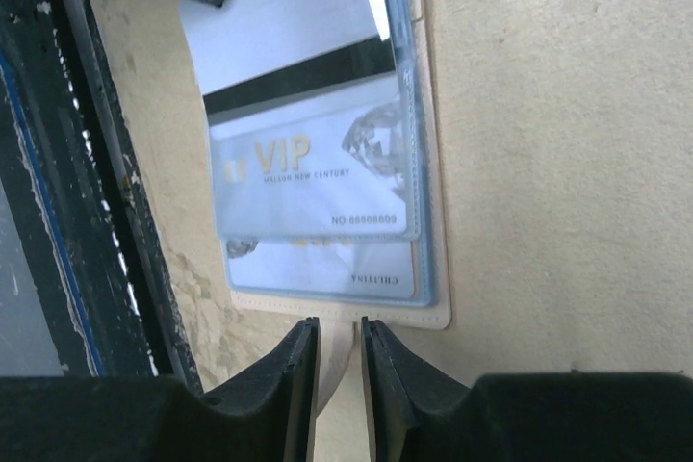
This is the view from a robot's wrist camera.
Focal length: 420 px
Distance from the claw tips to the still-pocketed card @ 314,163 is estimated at 53 mm.
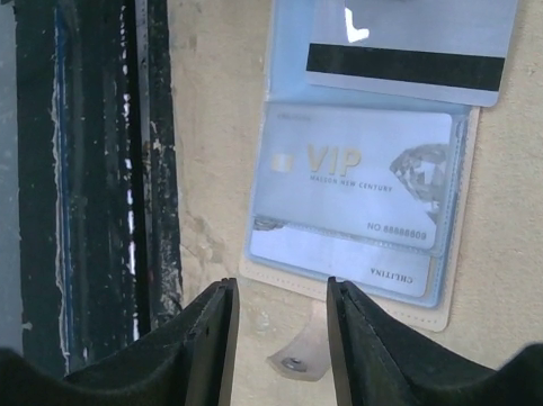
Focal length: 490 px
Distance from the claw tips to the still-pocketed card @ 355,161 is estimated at 78 mm.
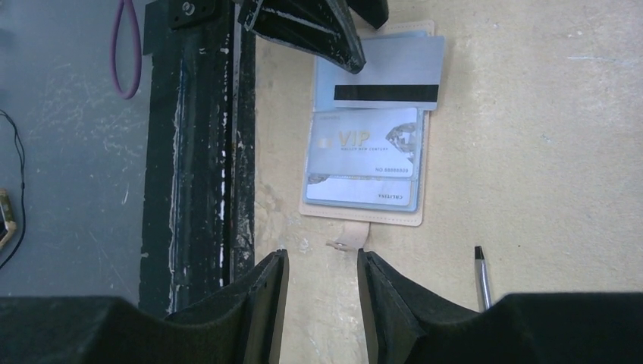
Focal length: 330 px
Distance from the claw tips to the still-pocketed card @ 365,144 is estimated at 131 mm.
